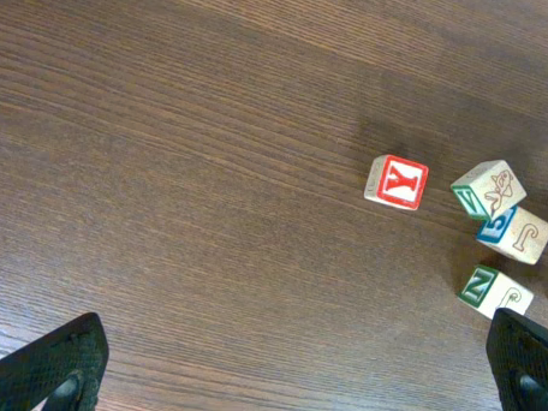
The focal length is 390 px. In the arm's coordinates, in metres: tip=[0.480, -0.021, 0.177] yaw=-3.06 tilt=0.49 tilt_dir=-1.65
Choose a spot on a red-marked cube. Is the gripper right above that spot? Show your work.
Red-marked cube: at (397, 182)
Going straight down, the gripper lands at: (276, 250)
Offset right in the picture ≈ 0.077 m
Offset up in the picture ≈ 0.048 m
Picture right, in the arm's axes = (cos(yaw), sin(yaw)) = (cos(-3.06), sin(-3.06)) = (-0.997, -0.082)
Picture up, in the arm's axes = (-sin(yaw), cos(yaw)) = (0.082, -0.997)
Move = offset right × picture right + offset up × picture up = 0.077 × (-0.997, -0.082) + 0.048 × (0.082, -0.997) = (-0.073, -0.054) m
Target = tip + move = (0.480, -0.021) + (-0.073, -0.054) = (0.407, -0.075) m
Distance to move = √((-0.073)² + (-0.054)²) = 0.091 m
Lined up (within 0.02 m)? 0.091 ≥ 0.02, so no
